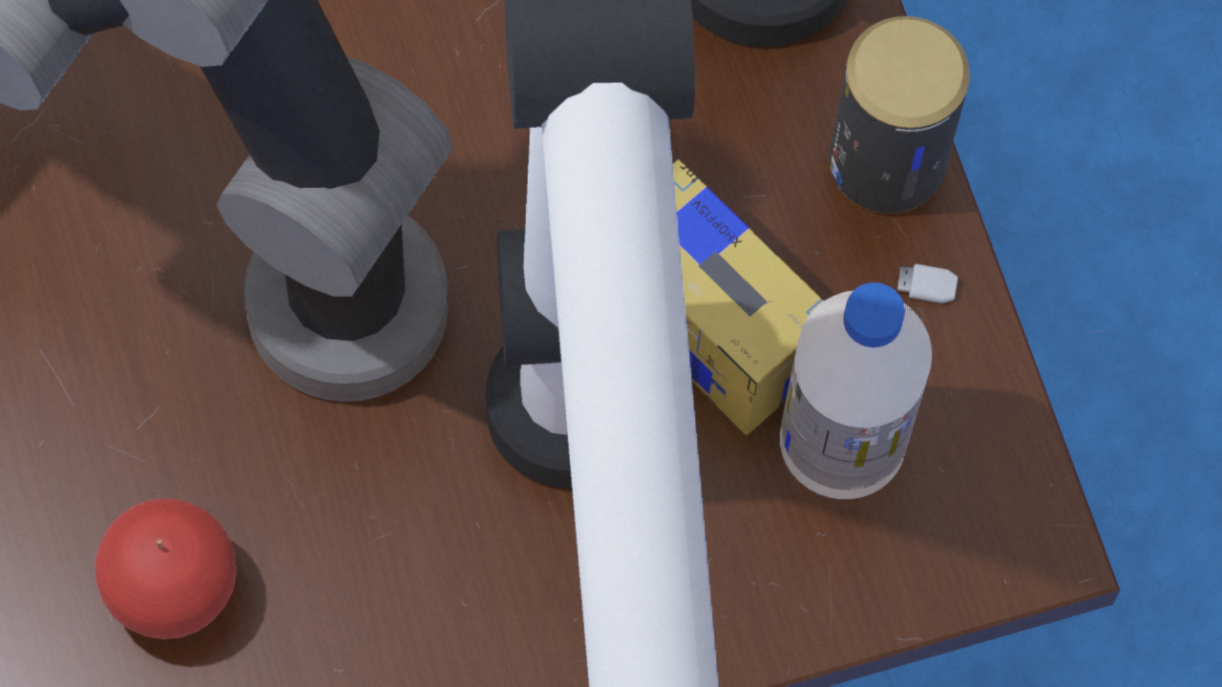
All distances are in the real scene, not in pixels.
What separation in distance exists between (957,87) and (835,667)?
0.316 meters

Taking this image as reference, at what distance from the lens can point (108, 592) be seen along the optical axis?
1976 mm

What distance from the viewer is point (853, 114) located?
2.035 meters

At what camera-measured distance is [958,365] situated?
2091 mm

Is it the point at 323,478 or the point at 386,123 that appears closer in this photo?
the point at 386,123

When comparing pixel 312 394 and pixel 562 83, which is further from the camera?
pixel 312 394

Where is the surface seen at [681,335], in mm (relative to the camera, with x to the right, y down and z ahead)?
(29, -3, 1557)

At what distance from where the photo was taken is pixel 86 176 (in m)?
2.118

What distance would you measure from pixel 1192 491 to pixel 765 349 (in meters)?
0.802

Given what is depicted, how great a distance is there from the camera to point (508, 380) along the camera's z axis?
2042 millimetres

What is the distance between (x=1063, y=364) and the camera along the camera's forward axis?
276.0 centimetres

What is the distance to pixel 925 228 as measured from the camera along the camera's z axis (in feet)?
6.960

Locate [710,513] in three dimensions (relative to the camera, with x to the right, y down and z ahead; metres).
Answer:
(0.054, 0.092, 2.054)

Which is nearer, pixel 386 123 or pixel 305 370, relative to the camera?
pixel 386 123

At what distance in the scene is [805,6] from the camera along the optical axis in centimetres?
213.2

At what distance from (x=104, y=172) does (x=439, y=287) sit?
20.9cm

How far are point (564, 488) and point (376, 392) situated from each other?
0.115 metres

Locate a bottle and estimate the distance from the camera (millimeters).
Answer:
(854,392), 1932 millimeters
